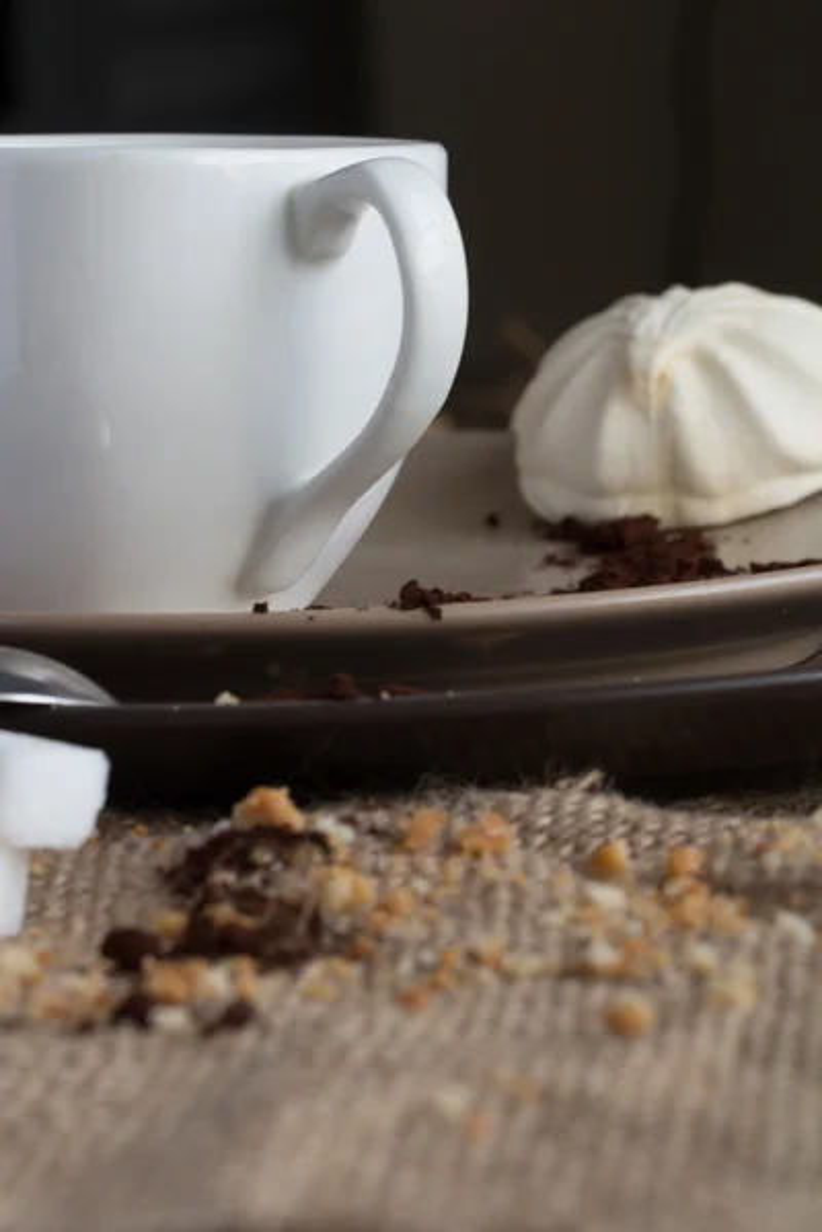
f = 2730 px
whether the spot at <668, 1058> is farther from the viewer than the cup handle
No

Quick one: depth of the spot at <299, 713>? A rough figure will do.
In camera coordinates, the spot at <299, 713> has a depth of 31 cm.

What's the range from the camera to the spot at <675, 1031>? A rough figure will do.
The depth of the spot at <675, 1031> is 27 cm.

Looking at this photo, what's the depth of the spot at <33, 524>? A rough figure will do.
The depth at the spot at <33, 524> is 36 cm.

